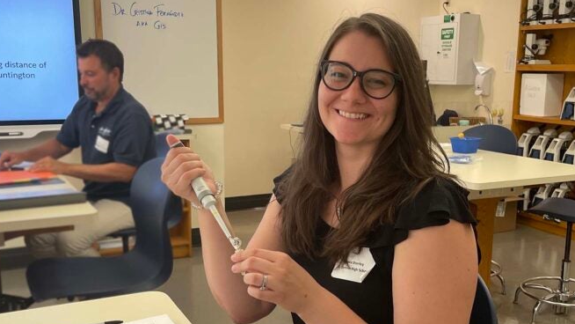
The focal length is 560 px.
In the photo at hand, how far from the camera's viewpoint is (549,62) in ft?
15.0

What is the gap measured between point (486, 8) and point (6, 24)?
14.0 ft

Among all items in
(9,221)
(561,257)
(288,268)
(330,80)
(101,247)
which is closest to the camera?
(288,268)

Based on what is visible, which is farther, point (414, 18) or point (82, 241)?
point (414, 18)

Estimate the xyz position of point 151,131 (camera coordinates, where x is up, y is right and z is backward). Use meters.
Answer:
(0.14, -0.61, -2.53)

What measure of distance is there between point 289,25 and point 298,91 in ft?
1.96

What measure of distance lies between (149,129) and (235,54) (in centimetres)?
246

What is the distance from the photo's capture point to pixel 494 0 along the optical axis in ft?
16.5

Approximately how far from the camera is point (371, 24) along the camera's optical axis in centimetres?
110

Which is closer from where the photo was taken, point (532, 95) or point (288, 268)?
point (288, 268)

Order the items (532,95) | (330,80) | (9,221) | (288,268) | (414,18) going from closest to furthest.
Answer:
(288,268) → (330,80) → (9,221) → (532,95) → (414,18)

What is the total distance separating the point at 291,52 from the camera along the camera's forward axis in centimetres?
507

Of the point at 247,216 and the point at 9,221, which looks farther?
the point at 247,216

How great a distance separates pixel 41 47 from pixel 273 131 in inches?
120

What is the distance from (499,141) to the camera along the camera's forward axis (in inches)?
140

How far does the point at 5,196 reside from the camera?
196 cm

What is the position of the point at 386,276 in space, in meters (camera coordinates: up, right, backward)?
(-0.22, 0.19, -1.06)

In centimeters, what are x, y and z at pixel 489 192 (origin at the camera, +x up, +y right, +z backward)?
(-15, 101, -276)

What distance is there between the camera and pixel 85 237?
2171 millimetres

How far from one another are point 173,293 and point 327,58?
229 cm

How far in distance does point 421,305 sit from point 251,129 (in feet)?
13.6

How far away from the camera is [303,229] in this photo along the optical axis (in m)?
1.19

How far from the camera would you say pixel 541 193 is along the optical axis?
446cm
